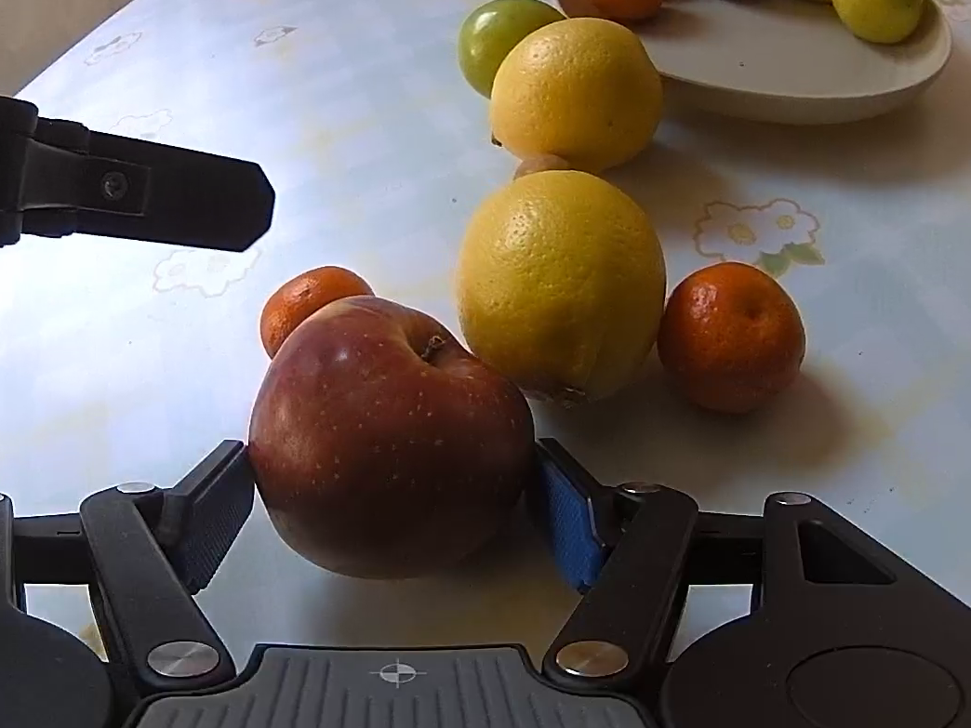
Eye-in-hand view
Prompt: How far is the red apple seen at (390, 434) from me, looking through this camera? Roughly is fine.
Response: approx. 12 cm

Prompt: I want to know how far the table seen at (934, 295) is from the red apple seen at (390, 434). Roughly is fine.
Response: approx. 18 cm

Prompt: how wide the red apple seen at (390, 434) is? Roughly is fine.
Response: approx. 5 cm

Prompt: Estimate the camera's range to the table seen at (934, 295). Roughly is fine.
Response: approx. 17 cm

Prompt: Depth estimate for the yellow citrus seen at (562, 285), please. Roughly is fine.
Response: approx. 15 cm

